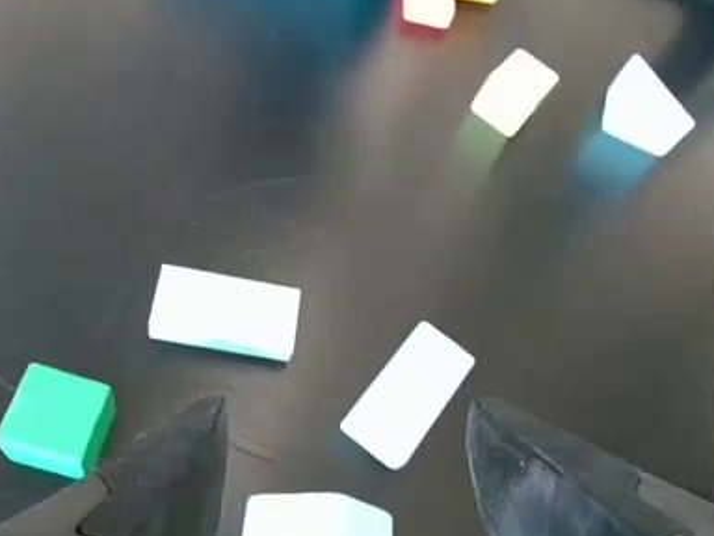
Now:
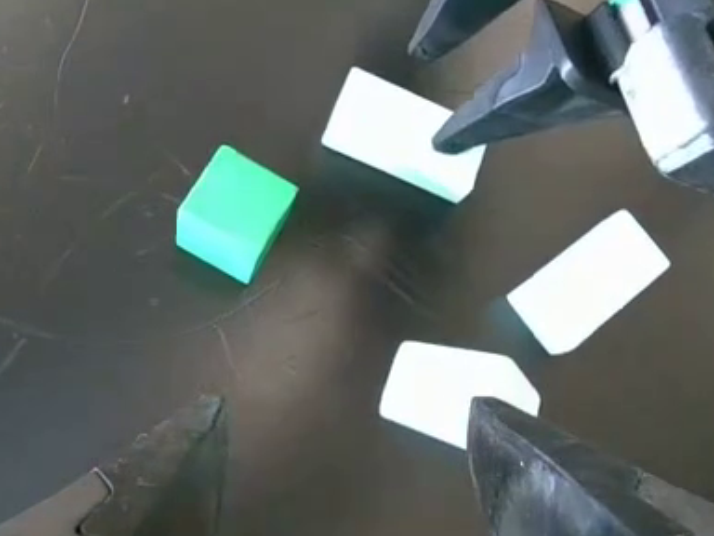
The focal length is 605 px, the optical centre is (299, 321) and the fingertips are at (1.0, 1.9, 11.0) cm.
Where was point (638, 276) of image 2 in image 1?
[451, 375]
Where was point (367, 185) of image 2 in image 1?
[193, 363]
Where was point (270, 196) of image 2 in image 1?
[85, 400]
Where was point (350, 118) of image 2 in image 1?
[169, 307]
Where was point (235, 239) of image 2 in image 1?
[54, 451]
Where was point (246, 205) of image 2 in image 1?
[61, 415]
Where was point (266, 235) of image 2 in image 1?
[86, 440]
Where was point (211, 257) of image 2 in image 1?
[43, 465]
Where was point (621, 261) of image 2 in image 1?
[432, 368]
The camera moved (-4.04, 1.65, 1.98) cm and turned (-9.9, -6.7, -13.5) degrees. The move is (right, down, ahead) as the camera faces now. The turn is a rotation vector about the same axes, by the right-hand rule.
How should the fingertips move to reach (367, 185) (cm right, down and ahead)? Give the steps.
Same point in image 1: (193, 363)
Lens distortion: small
With the camera's turn undone = (193, 363) rotated by (9.9, 6.7, 13.5) degrees = (269, 242)
Parallax in x = 269 − 367 = -98 px
Pixels from centre = 269 − 299 = -30 px
Depth = (focal length × move right − pixels from centre × move ahead) / parallax = (605 × (-4.04) − (-30) × 1.98) / (-98) = (-2444.2 − (-59.4)) / (-98) = -2384.8 / (-98) = 24.3 cm
Right of the camera = (x − centre x) × depth / focal length = (367 − 299) × 24.3 / 605 = 2.7 cm
Down from the camera = (y − centre y) × depth / focal length = (185 − 321) × 24.3 / 605 = -5.5 cm
Offset = (right, down, depth) − fingertips = (2.7, -5.5, 24.3) − (1.0, 1.9, 11.0) = (1.7, -7.4, 13.3) cm
Between the fingers? no
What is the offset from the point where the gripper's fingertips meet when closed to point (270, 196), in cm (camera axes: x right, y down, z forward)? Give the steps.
Same point in image 1: (85, 400)
Lens distortion: small
With the camera's turn undone = (85, 400) rotated by (9.9, 6.7, 13.5) degrees = (162, 253)
Parallax in x = 162 − 270 = -108 px
Pixels from centre = 162 − 299 = -137 px
Depth = (focal length × move right − pixels from centre × move ahead) / parallax = (605 × (-4.04) − (-137) × 1.98) / (-108) = (-2444.2 − (-271.26)) / (-108) = -2172.94 / (-108) = 20.1 cm
Right of the camera = (x − centre x) × depth / focal length = (270 − 299) × 20.1 / 605 = -1.0 cm
Down from the camera = (y − centre y) × depth / focal length = (196 − 321) × 20.1 / 605 = -4.2 cm
Offset = (right, down, depth) − fingertips = (-1.0, -4.2, 20.1) − (1.0, 1.9, 11.0) = (-2.0, -6.1, 9.1) cm
Between the fingers? no
